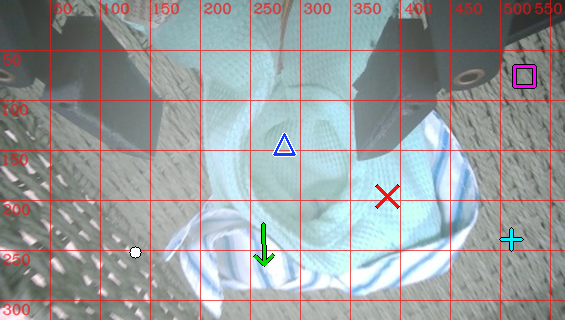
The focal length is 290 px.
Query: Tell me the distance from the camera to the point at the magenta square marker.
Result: 15.6cm
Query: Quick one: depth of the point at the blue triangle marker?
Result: 13.2cm
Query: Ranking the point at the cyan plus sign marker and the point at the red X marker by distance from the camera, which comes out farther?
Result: The point at the cyan plus sign marker
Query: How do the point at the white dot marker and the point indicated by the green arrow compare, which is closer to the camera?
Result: The point indicated by the green arrow
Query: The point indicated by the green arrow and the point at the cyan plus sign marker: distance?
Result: 16.4cm
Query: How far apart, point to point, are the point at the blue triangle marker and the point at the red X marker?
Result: 5.1cm
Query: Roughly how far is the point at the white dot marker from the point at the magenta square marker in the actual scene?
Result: 23.5cm
